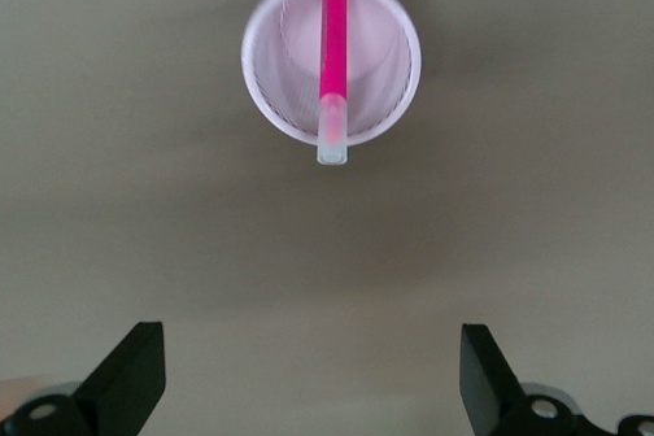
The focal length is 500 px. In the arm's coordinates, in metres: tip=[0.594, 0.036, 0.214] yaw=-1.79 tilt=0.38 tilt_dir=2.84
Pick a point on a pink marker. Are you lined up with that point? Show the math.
Pink marker: at (332, 142)
Going straight down, the gripper lands at: (333, 166)
Gap right in the image ≈ 0.000 m
Gap up in the image ≈ 0.014 m
Image right, in the arm's axes = (cos(yaw), sin(yaw)) = (cos(-1.79), sin(-1.79)) = (-0.217, -0.976)
Image up, in the arm's axes = (-sin(yaw), cos(yaw)) = (0.976, -0.217)
Move = gap right × image right + gap up × image up = 0.000 × (-0.217, -0.976) + 0.014 × (0.976, -0.217) = (0.014, -0.003) m
Target = tip + move = (0.594, 0.036) + (0.014, -0.003) = (0.608, 0.033) m
Length of the move = √(0.014² + (-0.003)²) = 0.014 m
Lined up (within 0.02 m)? 0.014 < 0.02, so yes
